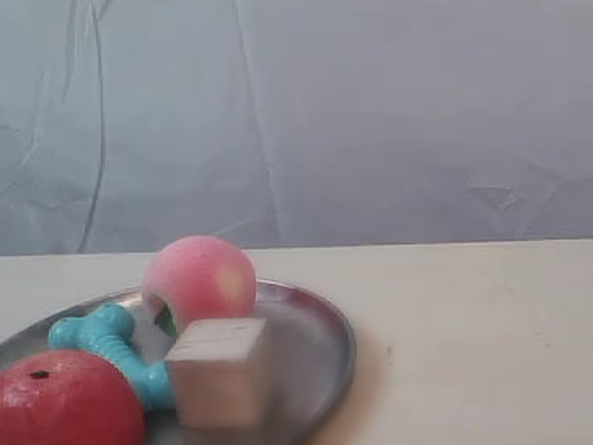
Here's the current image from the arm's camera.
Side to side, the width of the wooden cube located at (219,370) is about 6.5 centimeters.
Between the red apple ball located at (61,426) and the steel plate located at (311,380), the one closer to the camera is the red apple ball.
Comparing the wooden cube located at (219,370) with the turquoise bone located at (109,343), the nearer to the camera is the wooden cube.
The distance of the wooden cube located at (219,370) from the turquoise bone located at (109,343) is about 12.2 centimeters.
